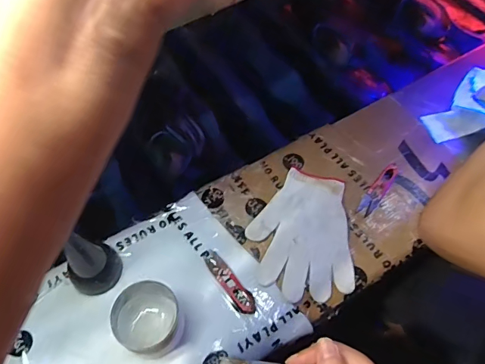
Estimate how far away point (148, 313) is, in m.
0.516
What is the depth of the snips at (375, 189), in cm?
65.1
